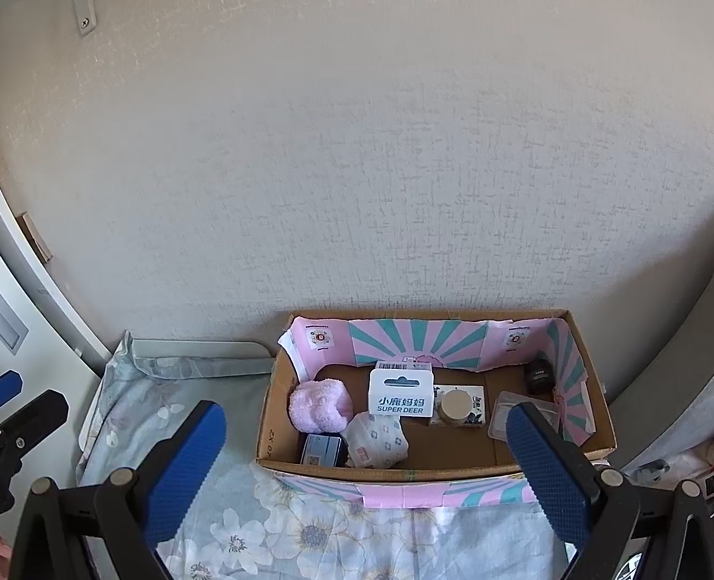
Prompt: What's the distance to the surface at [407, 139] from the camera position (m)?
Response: Looks like 0.231 m.

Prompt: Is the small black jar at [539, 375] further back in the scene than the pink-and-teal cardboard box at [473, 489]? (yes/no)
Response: yes

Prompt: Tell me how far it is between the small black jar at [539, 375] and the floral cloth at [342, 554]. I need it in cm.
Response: Roughly 29.2 cm.

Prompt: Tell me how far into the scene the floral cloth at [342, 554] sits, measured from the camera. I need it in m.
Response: I'd say 0.260 m.

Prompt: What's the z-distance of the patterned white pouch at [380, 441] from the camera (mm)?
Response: The camera is 297 mm from the patterned white pouch at [380, 441].

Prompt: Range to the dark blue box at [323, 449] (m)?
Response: About 0.301 m.

